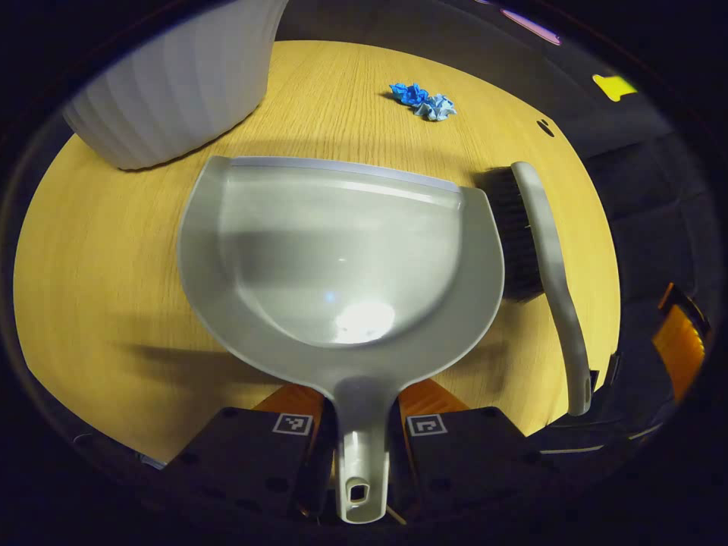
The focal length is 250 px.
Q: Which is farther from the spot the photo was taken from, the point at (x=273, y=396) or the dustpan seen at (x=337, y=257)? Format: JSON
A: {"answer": "dustpan seen at (x=337, y=257)"}
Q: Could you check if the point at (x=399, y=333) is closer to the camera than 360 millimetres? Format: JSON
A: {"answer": true}
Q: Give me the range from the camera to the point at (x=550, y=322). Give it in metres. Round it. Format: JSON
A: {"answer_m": 0.20}
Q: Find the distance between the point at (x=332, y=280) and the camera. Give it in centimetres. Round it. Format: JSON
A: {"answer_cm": 15}
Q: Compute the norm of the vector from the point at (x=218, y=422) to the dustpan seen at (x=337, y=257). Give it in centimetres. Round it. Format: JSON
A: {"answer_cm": 12}
